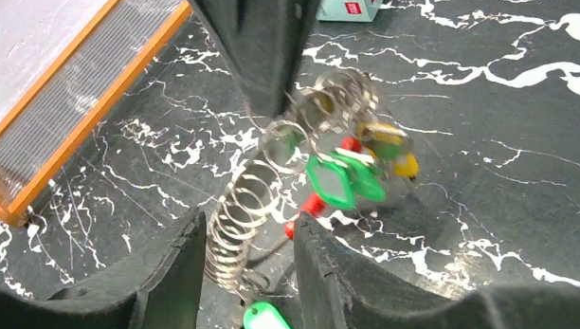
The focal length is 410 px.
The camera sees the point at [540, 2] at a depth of 29.4 cm.
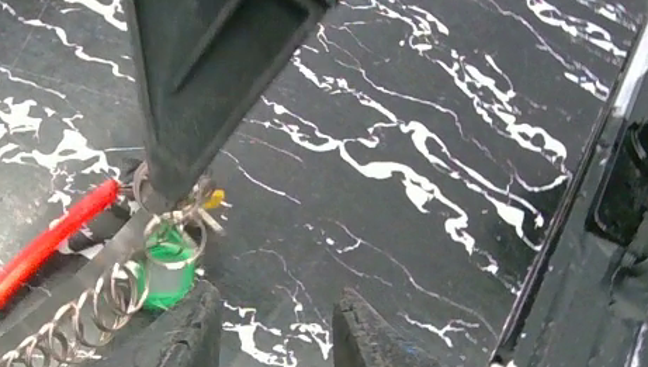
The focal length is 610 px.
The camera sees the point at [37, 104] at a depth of 32.0 cm.
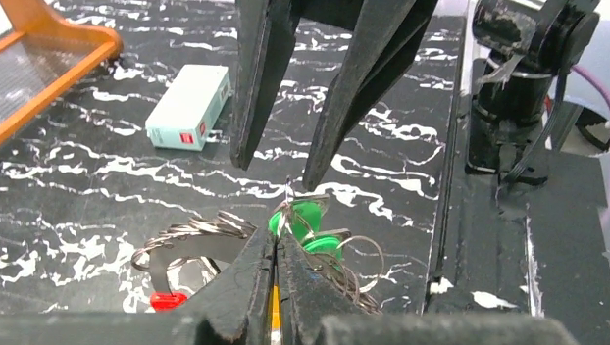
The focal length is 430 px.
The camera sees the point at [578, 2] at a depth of 35.0 cm.
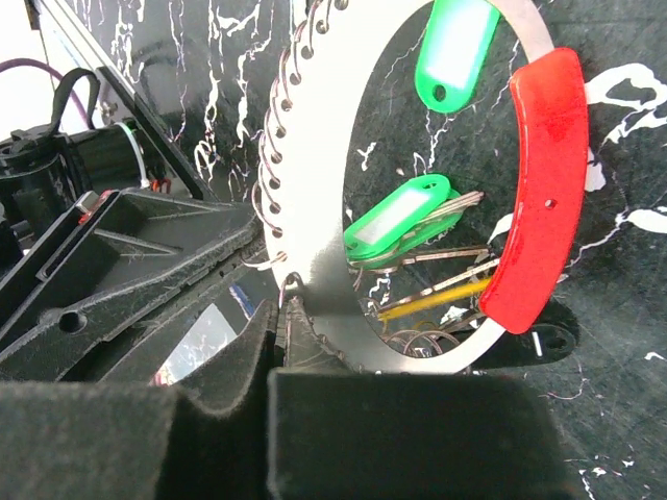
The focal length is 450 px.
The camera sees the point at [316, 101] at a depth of 12.5 cm.
